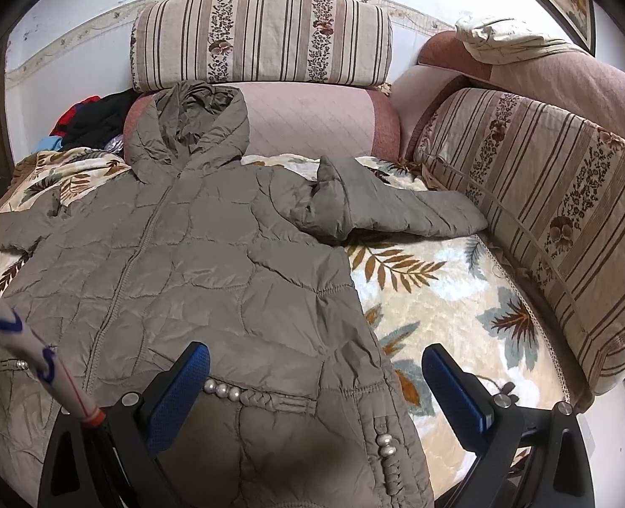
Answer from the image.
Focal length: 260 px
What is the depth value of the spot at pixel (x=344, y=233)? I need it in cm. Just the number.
31.7
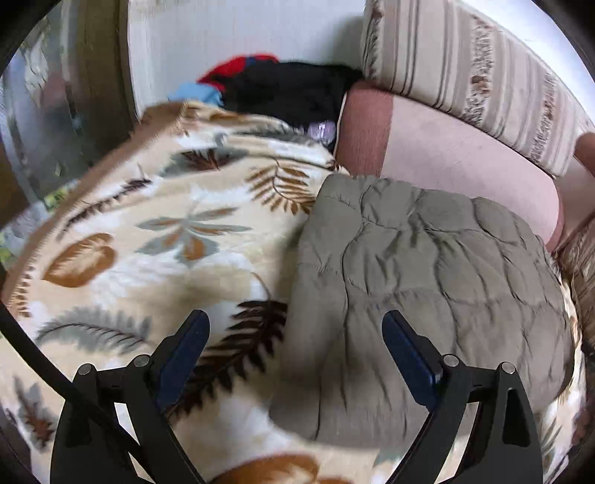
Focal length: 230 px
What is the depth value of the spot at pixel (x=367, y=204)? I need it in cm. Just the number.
24.4
